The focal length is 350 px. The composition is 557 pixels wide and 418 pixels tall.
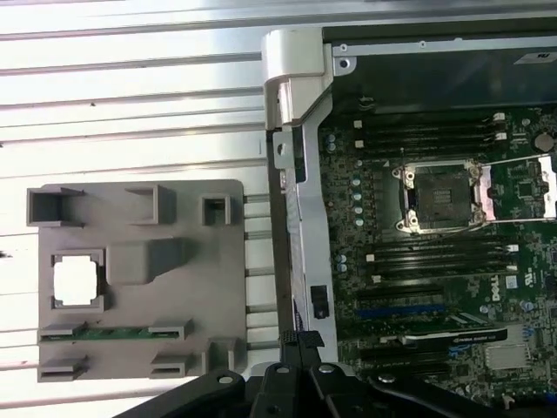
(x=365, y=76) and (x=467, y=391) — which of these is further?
(x=467, y=391)

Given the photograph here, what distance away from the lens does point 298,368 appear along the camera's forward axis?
11.0 cm

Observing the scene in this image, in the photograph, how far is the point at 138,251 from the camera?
0.228 m

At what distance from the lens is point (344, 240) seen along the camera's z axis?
0.360 metres

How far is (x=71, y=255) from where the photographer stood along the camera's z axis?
1.155 feet

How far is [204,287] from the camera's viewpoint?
1.201 ft

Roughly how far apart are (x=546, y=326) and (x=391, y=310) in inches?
6.68

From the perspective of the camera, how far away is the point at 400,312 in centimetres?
34.8

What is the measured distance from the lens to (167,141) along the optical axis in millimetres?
377

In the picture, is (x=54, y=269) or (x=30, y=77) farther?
(x=30, y=77)

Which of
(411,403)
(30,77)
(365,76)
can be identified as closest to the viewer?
(411,403)

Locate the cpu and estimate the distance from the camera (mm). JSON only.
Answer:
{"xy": [75, 282], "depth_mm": 348}

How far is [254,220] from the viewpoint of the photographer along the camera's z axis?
376 millimetres

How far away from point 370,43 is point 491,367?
34.3cm

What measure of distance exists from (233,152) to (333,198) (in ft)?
0.391

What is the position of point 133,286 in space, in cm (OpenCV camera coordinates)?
(-15.2, 7.7, 36.4)

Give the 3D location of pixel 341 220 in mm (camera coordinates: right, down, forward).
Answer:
(67, 7, 360)

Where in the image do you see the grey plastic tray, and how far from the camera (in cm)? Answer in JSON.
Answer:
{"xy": [175, 297], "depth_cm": 36.5}

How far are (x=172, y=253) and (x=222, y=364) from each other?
12.4cm
